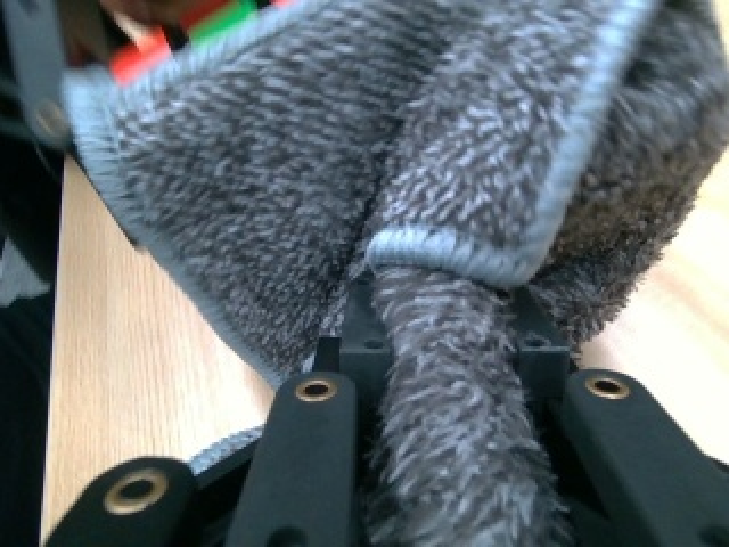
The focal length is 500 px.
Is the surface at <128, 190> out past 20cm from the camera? no
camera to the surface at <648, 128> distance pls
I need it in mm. Around 76mm.
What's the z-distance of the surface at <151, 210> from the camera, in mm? 107mm.
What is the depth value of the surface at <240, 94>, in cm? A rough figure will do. 10cm or so.
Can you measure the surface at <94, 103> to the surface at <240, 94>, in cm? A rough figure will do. The distance is about 3cm.
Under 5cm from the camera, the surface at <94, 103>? no
